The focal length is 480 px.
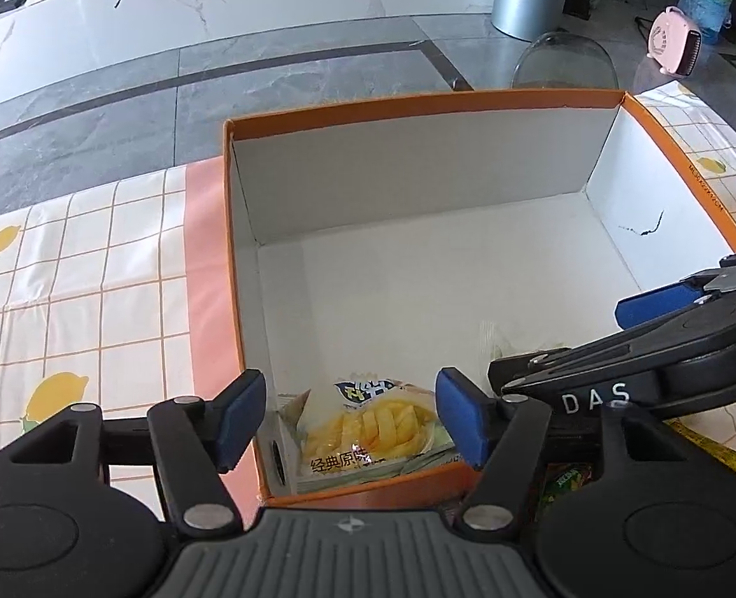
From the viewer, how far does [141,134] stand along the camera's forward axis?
1.069 m

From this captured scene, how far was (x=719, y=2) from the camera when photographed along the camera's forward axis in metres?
1.408

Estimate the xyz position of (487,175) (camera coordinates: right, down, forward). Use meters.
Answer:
(0.091, -0.093, 0.344)

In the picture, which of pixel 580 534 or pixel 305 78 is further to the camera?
pixel 305 78

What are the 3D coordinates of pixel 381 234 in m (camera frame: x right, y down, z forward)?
(0.010, -0.049, 0.358)

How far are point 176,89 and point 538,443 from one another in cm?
138.3

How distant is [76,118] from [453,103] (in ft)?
4.219

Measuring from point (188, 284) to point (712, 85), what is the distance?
2.004 m

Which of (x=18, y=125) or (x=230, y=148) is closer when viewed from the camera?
(x=230, y=148)

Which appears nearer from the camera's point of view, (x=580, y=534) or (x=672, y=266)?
(x=580, y=534)

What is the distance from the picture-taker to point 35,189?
969 mm

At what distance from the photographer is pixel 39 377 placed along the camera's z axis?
0.922 feet

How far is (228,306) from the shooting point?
1.052 ft

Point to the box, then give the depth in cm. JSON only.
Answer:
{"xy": [667, 146], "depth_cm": 27.4}

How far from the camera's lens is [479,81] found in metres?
1.219

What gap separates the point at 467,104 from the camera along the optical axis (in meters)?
0.284

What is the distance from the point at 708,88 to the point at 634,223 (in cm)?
168.0

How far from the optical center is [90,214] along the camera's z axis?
1.194 ft
